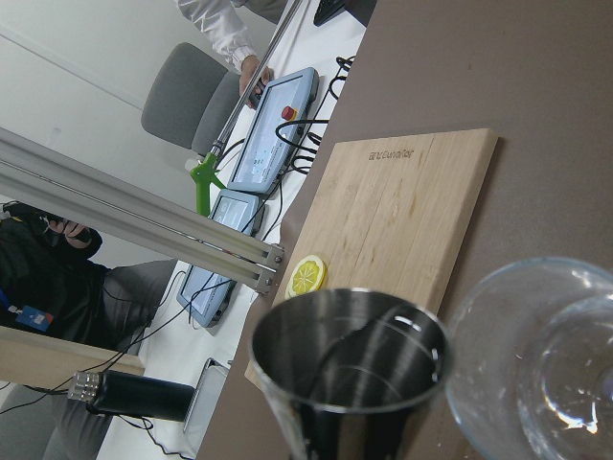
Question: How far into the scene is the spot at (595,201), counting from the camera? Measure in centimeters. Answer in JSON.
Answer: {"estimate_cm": 32.2}

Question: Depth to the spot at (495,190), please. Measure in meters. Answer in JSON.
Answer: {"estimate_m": 0.394}

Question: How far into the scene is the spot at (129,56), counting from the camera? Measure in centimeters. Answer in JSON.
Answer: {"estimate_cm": 227.5}

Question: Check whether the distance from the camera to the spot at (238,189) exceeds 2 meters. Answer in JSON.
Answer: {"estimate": false}

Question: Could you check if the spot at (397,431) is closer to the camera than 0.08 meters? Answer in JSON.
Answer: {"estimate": false}

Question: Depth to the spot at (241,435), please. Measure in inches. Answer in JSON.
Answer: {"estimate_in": 21.8}

